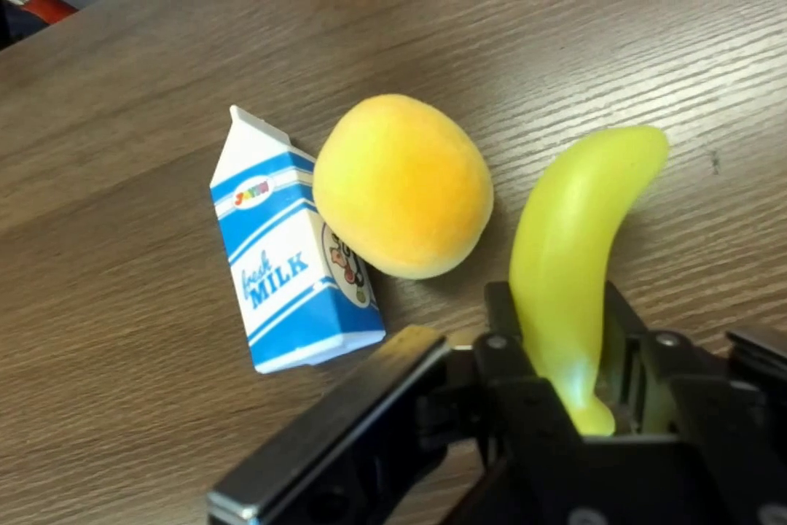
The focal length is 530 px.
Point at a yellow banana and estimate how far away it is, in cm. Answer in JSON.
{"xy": [568, 226], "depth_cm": 16.0}
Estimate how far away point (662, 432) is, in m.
0.111
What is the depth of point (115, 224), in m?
0.273
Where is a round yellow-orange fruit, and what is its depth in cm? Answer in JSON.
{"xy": [403, 185], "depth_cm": 17.4}
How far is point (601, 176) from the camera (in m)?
0.162
